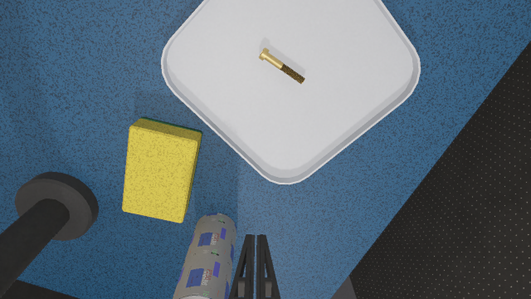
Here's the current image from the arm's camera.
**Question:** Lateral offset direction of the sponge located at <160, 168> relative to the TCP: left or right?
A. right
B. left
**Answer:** B

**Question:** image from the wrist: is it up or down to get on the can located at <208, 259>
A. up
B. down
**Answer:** B

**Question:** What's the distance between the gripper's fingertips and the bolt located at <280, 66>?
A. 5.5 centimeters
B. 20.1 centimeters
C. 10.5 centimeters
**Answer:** B

